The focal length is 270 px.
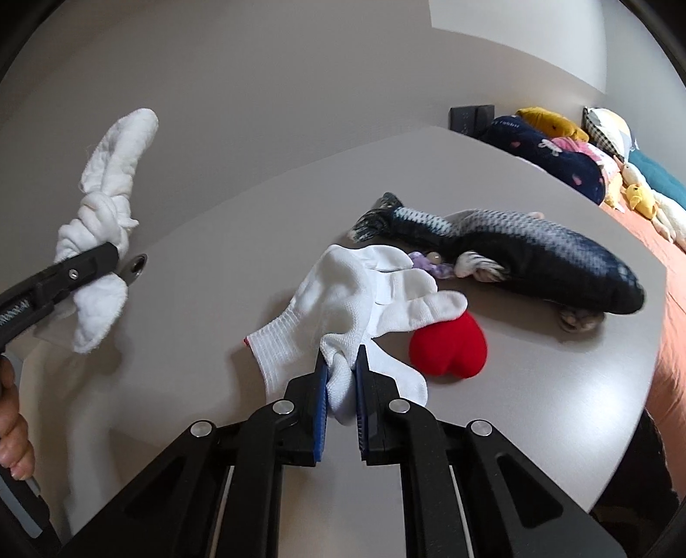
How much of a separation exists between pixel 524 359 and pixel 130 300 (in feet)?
1.324

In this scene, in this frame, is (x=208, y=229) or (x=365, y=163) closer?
(x=208, y=229)

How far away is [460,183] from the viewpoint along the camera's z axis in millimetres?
302

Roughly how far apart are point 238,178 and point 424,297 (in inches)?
12.81

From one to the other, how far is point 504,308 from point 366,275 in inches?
4.72

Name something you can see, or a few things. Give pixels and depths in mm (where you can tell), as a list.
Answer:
- table (537, 409): 123 mm
- plush fish (537, 253): 145 mm
- red heart cushion (450, 349): 135 mm
- white knit glove (355, 296): 131 mm
- cloth (103, 205)

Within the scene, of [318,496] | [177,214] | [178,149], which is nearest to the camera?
[318,496]

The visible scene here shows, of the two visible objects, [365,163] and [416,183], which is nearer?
[416,183]

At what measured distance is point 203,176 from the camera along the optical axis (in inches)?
12.46

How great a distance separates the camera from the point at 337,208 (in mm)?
292

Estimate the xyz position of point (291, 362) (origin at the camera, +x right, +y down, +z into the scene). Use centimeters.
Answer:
(-2.7, 4.4, 13.3)

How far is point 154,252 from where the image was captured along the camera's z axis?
1.011 feet

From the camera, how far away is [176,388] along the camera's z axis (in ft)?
0.559

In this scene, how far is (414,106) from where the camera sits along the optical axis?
0.411 meters

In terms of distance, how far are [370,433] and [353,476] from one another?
3.44 inches

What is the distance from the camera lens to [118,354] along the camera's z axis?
199mm

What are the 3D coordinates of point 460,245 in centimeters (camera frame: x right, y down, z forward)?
(9.0, -2.7, 19.2)

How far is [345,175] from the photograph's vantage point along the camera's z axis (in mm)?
345
